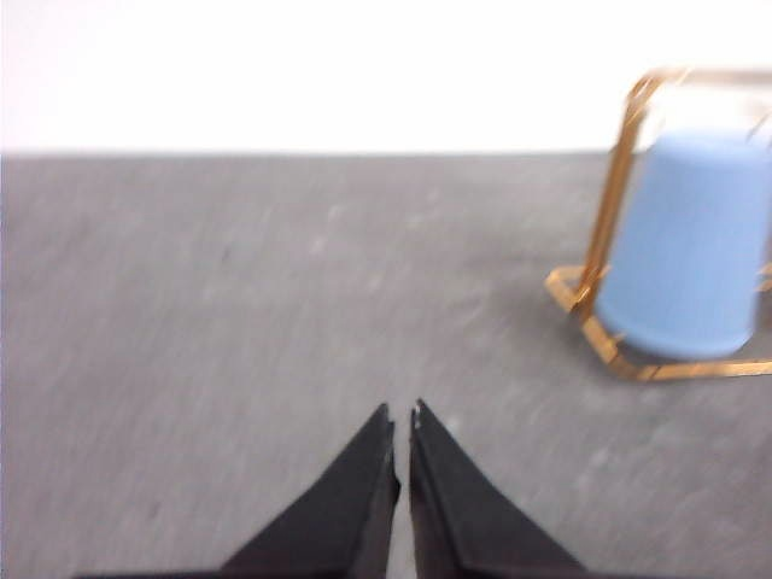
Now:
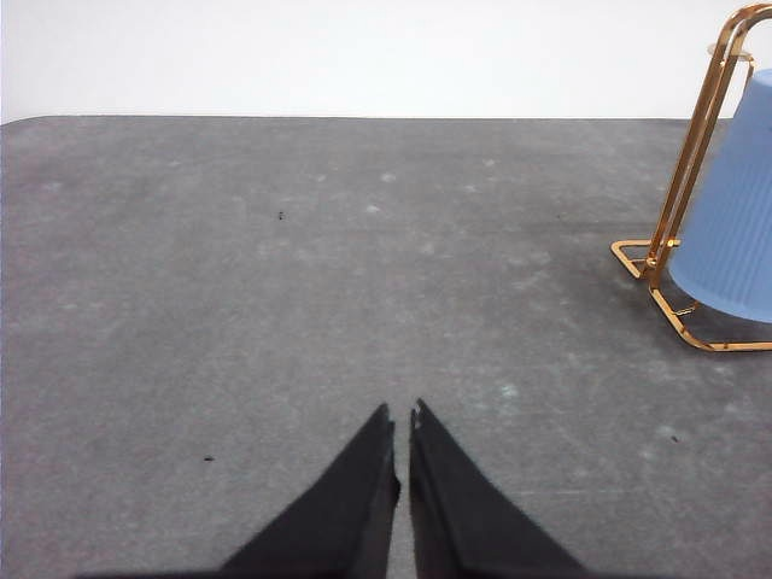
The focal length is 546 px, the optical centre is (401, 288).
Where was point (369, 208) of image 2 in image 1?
[315, 245]
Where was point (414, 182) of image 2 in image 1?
[360, 218]
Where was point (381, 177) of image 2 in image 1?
[326, 214]
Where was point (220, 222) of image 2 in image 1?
[164, 263]
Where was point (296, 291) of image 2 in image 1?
[243, 331]
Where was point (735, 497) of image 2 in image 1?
[663, 516]
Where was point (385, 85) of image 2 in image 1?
[330, 122]
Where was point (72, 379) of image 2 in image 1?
[12, 432]
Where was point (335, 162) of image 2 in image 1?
[282, 198]
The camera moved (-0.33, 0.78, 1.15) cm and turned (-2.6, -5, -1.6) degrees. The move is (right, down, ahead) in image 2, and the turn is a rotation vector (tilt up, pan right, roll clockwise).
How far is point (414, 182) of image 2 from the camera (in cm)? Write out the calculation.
Match in image 1: (360, 218)
Lens distortion: small
Without the rotation = (360, 218) rotated by (2.6, 5, 1.6) degrees = (410, 192)
Shift in y = 192 − 182 = 10 px
Pixels from centre = 192 − 288 = -96 px
Depth = (focal length × move down − pixels from centre × move ahead) / shift = (546 × 0.78 − (-96) × 1.15) / 10 = (425.88 − (-110.4)) / 10 = 536.28 / 10 = 53.6 cm
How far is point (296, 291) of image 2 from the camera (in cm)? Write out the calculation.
Match in image 1: (243, 331)
Lens distortion: small
Without the rotation = (243, 331) rotated by (2.6, 5, 1.6) degrees = (293, 302)
Shift in y = 302 − 291 = 11 px
Pixels from centre = 302 − 288 = 14 px
Depth = (focal length × move down − pixels from centre × move ahead) / shift = (546 × 0.78 − 14 × 1.15) / 11 = (425.88 − 16.1) / 11 = 409.78 / 11 = 37.3 cm
